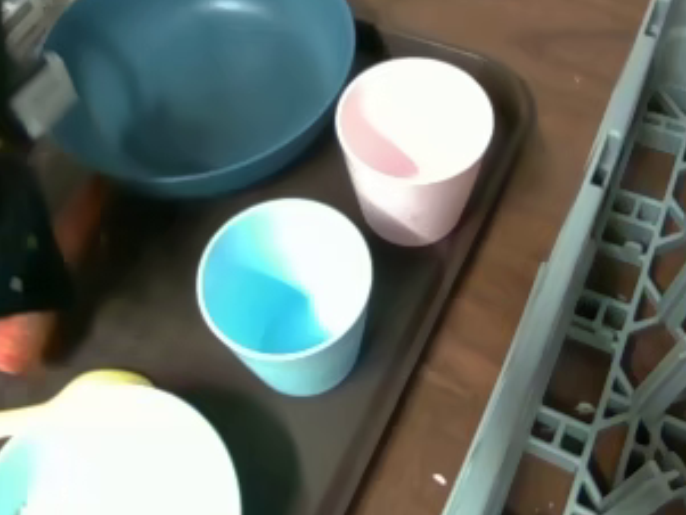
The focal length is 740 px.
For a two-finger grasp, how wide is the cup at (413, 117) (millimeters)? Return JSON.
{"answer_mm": 72}
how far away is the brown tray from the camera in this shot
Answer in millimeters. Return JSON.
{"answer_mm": 362}
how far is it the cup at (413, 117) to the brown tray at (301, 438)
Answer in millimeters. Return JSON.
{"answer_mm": 172}
